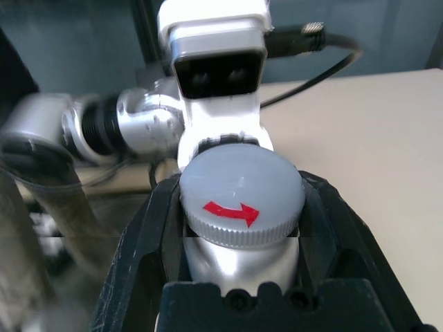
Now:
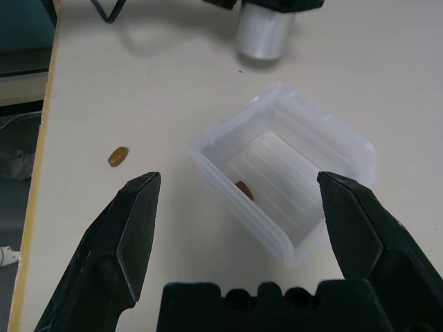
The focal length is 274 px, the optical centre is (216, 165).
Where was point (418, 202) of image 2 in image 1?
out of view
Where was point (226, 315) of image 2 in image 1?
on the gripper
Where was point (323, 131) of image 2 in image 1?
out of view
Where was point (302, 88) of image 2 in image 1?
hidden
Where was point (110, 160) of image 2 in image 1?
out of view
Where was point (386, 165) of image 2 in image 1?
out of view
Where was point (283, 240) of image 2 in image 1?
out of view
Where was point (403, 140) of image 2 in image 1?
out of view
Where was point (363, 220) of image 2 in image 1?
on the gripper
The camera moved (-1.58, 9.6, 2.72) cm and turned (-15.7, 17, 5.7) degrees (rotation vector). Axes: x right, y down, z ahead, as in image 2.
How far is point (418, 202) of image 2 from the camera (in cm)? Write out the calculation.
Match in image 1: out of view, so can't triangulate
Estimated depth ≈ 21.4 cm
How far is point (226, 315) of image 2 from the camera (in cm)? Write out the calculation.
Match in image 1: it moves with the camera, so can't triangulate
Estimated depth ≈ 5.5 cm
